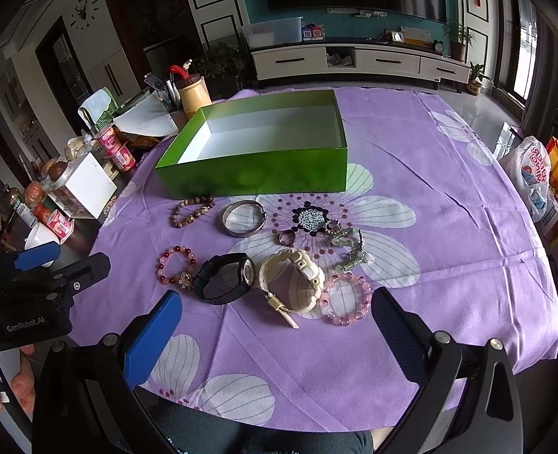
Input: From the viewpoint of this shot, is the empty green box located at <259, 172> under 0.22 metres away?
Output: no
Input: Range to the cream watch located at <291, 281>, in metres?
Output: approx. 0.241 metres
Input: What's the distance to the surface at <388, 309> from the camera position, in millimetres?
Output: approx. 88 millimetres
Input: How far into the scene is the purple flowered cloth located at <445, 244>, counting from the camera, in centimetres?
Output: approx. 22.5 centimetres
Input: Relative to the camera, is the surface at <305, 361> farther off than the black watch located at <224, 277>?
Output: no
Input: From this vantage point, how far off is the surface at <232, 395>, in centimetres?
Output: approx. 17.2 centimetres
